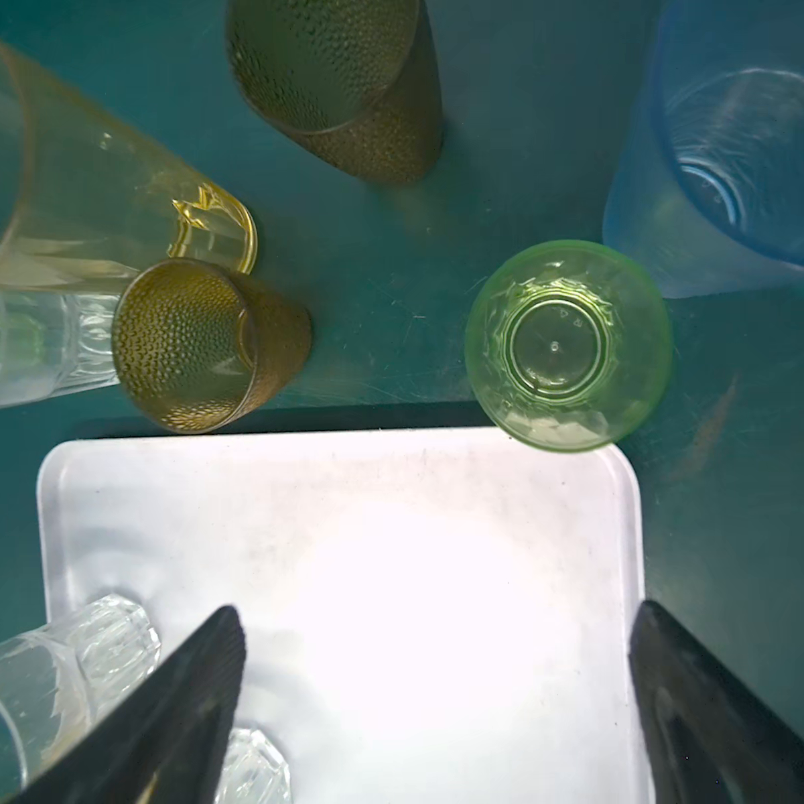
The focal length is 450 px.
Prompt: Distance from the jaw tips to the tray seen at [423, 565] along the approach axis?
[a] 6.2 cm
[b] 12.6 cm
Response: [b] 12.6 cm

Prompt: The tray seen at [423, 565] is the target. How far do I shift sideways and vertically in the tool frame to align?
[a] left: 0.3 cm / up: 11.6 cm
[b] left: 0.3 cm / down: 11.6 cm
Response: [b] left: 0.3 cm / down: 11.6 cm

